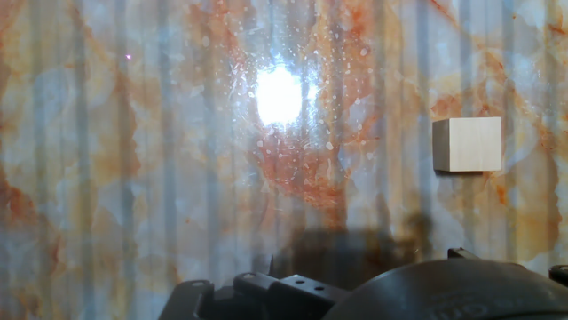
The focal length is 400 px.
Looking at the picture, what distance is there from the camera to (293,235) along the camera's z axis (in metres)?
0.429

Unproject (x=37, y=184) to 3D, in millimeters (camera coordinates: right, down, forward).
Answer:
(-267, 24, 427)

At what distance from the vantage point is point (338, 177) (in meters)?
0.428

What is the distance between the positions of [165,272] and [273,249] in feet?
0.387

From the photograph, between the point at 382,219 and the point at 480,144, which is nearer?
the point at 480,144

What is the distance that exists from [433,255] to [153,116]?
332mm

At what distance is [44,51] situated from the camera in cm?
42.4

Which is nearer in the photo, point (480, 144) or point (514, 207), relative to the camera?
point (480, 144)

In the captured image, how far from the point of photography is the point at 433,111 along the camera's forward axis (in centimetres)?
42.6

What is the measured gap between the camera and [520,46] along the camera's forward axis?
424 mm

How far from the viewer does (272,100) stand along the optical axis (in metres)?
0.426

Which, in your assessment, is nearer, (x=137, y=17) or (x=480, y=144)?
(x=480, y=144)

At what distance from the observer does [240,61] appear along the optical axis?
0.426 m

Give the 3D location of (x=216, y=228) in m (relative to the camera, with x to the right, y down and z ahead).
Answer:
(-0.078, 0.071, 0.429)

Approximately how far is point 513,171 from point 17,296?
0.546m

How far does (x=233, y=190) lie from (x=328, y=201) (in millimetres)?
102

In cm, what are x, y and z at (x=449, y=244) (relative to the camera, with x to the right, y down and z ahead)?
(17.0, 8.8, 43.0)

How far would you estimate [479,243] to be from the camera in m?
0.430

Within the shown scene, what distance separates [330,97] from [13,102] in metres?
0.335

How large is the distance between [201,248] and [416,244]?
0.229 metres

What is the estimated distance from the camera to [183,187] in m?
0.428
